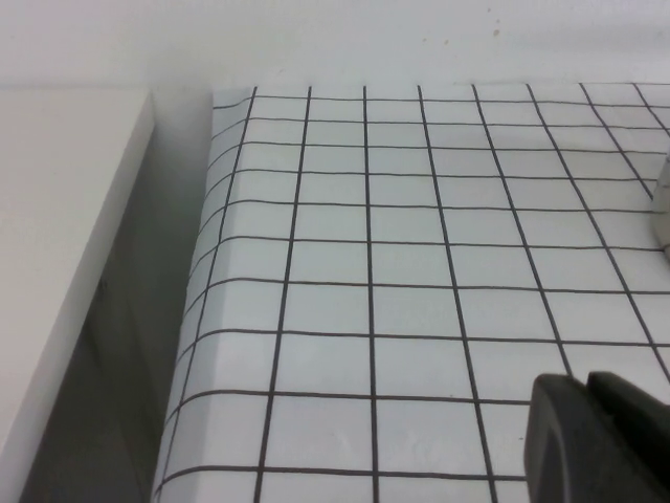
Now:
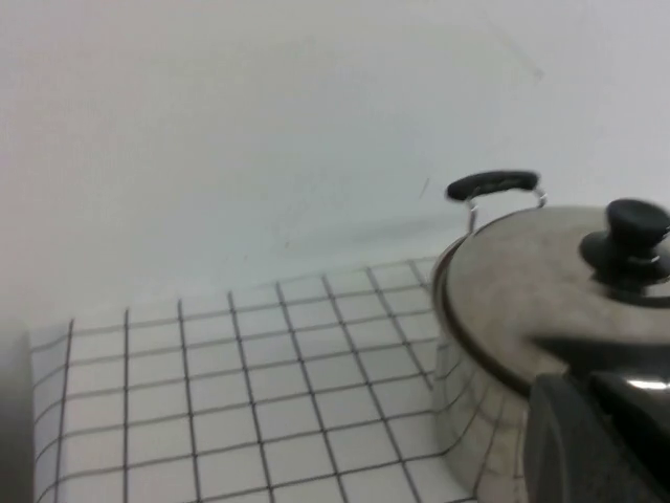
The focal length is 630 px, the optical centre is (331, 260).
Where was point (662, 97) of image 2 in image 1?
out of view
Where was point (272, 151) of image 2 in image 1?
out of view
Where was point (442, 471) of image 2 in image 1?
[657, 263]
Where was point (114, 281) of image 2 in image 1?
[303, 47]
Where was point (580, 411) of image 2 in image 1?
on the gripper
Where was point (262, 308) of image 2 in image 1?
[452, 102]
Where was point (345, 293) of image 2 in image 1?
[550, 101]
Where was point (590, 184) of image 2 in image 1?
out of view
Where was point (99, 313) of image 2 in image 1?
[283, 85]
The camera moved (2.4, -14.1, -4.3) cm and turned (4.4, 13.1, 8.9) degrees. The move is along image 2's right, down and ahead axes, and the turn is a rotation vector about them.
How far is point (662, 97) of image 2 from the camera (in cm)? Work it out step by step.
Same point in image 1: out of view, so can't triangulate
Estimated depth ≈ 65.4 cm
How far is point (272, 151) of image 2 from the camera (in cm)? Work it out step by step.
Same point in image 1: out of view, so can't triangulate
Estimated depth ≈ 53.9 cm
